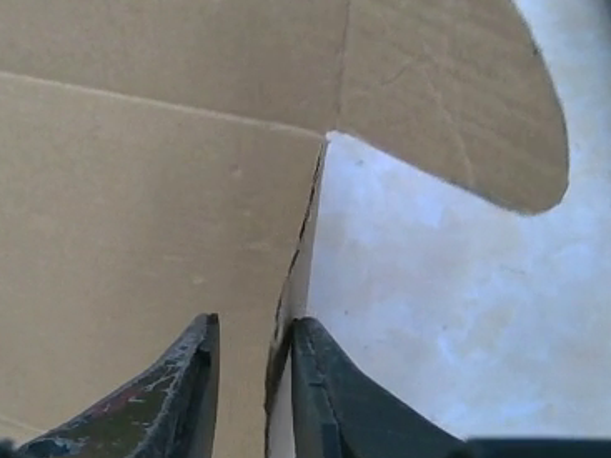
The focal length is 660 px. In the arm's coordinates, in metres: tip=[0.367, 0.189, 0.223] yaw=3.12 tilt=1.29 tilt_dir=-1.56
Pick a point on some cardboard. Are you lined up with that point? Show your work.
Cardboard: pixel (44, 80)
Where the gripper would land, going straight down: (301, 446)
Gap right in the picture ≈ -0.049 m
Gap up in the picture ≈ 0.062 m
Picture right, in the arm's axes = (cos(yaw), sin(yaw)) = (cos(3.12), sin(3.12)) = (-1.000, 0.022)
Picture up, in the arm's axes = (-sin(yaw), cos(yaw)) = (-0.022, -1.000)
Move = gap right * picture right + gap up * picture up = -0.049 * (-1.000, 0.022) + 0.062 * (-0.022, -1.000) = (0.048, -0.063) m
Goal = tip + move = (0.367, 0.189) + (0.048, -0.063) = (0.415, 0.126) m
Length of the move = sqrt(0.048^2 + (-0.063)^2) = 0.079 m
Lined up (within 0.02 m)? 0.079 >= 0.02, so no
